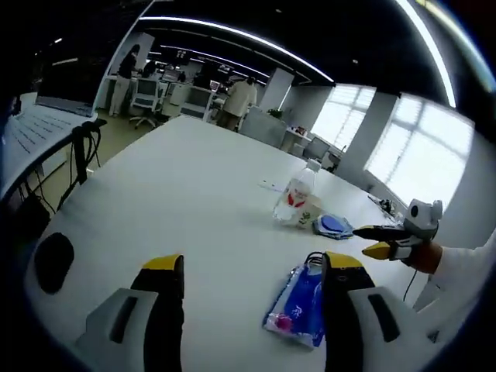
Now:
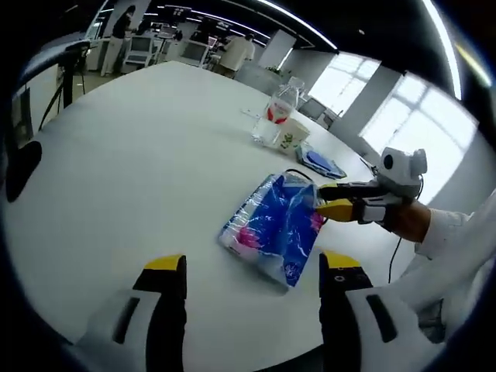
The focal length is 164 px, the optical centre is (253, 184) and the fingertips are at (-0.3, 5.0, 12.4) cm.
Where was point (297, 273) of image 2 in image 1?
[320, 336]
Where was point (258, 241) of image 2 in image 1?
[292, 322]
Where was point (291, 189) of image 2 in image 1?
[314, 277]
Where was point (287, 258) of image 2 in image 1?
[314, 330]
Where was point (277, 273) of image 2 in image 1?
[306, 342]
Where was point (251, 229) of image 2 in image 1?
[286, 316]
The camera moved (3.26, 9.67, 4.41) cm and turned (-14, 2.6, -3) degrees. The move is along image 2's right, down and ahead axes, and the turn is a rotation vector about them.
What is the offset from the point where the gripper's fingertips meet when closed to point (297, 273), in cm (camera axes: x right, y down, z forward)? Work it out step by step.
Same point in image 1: (320, 336)
Lens distortion: too large to triangulate
Depth by eye ~ 16.1 cm
Right of the camera ~ 5.0 cm
Down from the camera ~ 10.2 cm
From the fingertips = (right, down, depth) - fingertips = (5.0, 10.2, 16.1) - (-0.3, 5.0, 12.4) = (5.3, 5.2, 3.7) cm
Between the fingers? no
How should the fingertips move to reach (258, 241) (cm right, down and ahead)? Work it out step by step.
Same point in image 1: (292, 322)
Lens distortion: too large to triangulate
Depth by eye ~ 16.3 cm
Right of the camera ~ 0.5 cm
Down from the camera ~ 5.9 cm
From the fingertips = (right, down, depth) - fingertips = (0.5, 5.9, 16.3) - (-0.3, 5.0, 12.4) = (0.8, 0.9, 3.9) cm
Between the fingers? no
